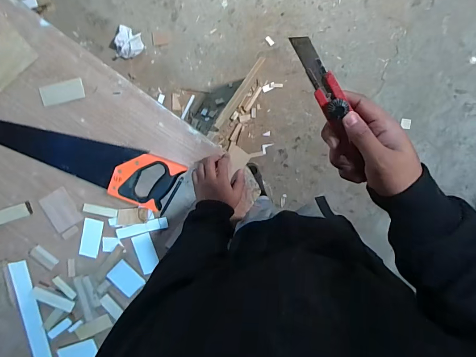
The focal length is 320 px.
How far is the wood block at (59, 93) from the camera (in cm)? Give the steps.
Endpoints: (40, 98), (83, 87)
Real span ≈ 9.8 cm
Apparent span = sqrt((83 - 40)^2 + (98 - 87)^2) = 44 px
Distance from the camera = focal length * real span / apparent span = 320 * 9.8 / 44 = 71.3 cm
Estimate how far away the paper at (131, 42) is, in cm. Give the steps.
Endpoints: (125, 25), (125, 59)
Real span ≈ 15.1 cm
Apparent span = 59 - 25 = 34 px
Distance from the camera = focal length * real span / apparent span = 320 * 15.1 / 34 = 142.1 cm
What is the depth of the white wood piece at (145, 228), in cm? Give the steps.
Endpoints: (116, 235), (167, 221)
Real span ≈ 12.0 cm
Apparent span = sqrt((167 - 116)^2 + (235 - 221)^2) = 53 px
Distance from the camera = focal length * real span / apparent span = 320 * 12.0 / 53 = 72.5 cm
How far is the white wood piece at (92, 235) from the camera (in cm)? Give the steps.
Endpoints: (95, 219), (88, 257)
Real span ≈ 9.0 cm
Apparent span = sqrt((95 - 88)^2 + (257 - 219)^2) = 39 px
Distance from the camera = focal length * real span / apparent span = 320 * 9.0 / 39 = 73.8 cm
